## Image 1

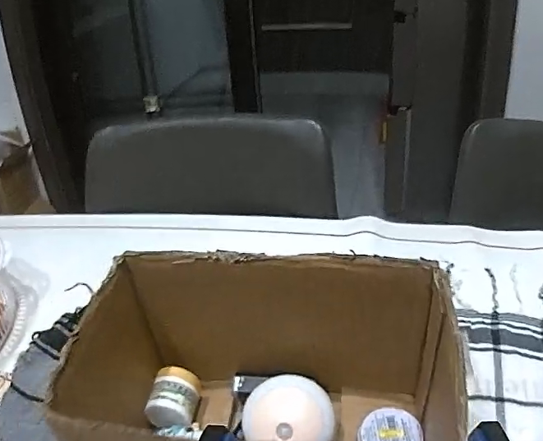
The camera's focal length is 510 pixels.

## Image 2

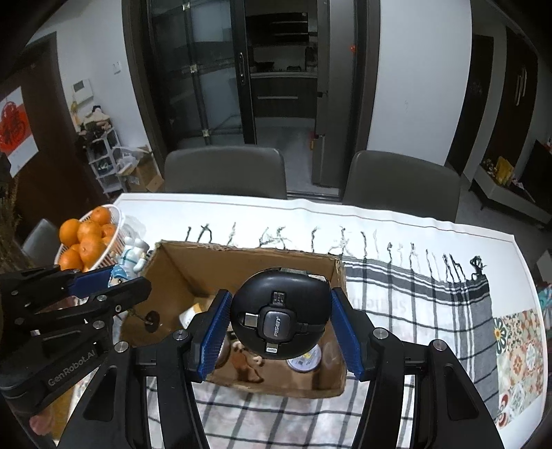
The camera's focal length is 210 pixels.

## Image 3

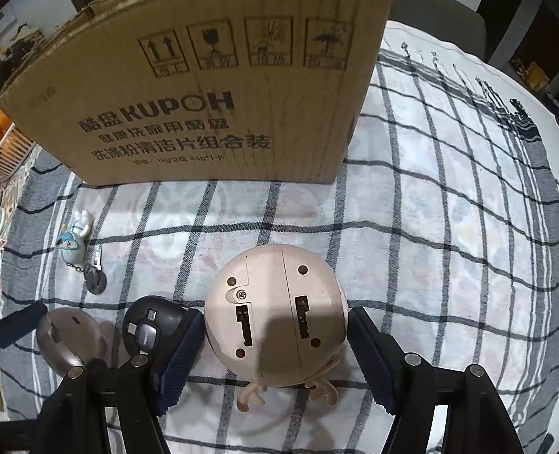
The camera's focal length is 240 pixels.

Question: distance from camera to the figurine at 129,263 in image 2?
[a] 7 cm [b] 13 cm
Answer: b

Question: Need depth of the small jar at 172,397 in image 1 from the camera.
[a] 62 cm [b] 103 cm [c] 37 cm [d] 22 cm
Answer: c

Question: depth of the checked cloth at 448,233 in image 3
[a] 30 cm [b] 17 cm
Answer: b

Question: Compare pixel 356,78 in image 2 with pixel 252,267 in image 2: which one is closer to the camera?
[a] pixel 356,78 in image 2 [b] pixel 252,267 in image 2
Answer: b

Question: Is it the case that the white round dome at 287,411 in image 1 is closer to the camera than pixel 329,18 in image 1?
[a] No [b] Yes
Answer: b

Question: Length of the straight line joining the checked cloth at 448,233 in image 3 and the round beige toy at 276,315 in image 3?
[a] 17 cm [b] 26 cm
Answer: a

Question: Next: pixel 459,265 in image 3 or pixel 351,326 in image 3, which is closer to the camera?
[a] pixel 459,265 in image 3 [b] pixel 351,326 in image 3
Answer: b

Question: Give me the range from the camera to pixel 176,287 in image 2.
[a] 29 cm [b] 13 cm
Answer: a

